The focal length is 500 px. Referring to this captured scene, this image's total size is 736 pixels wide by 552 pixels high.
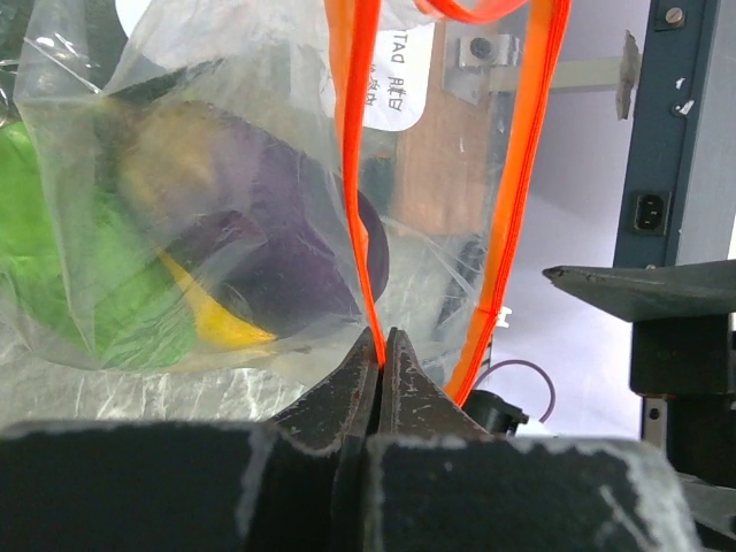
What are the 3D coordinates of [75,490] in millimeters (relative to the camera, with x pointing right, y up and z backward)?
(-19, -14, -33)

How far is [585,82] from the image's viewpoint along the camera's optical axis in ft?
1.615

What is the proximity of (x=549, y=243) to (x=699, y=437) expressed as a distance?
585 mm

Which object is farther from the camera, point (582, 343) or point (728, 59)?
point (582, 343)

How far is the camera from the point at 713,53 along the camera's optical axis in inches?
12.05

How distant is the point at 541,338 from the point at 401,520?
0.828 metres

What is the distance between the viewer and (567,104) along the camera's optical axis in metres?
0.747

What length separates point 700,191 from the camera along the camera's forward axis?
0.341 m

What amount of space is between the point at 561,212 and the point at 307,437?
77.3 cm

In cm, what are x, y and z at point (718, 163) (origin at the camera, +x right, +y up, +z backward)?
(29.0, 9.3, -38.6)

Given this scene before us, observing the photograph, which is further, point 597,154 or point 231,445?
point 597,154

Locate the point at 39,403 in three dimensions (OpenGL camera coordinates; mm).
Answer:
(-185, -72, -295)

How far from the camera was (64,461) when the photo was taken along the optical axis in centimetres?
3.4

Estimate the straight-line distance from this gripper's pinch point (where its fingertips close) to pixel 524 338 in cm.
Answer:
72.4

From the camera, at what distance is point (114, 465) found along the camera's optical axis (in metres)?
0.034

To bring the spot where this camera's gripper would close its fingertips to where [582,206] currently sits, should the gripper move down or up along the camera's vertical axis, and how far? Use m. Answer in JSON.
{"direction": "up", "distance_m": 0.127}

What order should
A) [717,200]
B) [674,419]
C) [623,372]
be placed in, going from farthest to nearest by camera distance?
[623,372] > [717,200] > [674,419]

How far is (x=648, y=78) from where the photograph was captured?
0.334m

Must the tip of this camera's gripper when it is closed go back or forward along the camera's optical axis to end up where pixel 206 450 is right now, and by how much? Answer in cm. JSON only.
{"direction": "back", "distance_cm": 11.5}

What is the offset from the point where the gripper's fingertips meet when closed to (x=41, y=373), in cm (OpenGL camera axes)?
(-19.0, -3.6, -14.4)

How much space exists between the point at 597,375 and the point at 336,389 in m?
0.763

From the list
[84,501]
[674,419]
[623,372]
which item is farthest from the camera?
[623,372]

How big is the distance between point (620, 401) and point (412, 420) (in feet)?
2.538

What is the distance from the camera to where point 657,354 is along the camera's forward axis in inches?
9.56

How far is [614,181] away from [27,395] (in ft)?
2.403

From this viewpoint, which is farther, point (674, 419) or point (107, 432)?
point (674, 419)

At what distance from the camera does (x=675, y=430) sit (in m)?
0.236
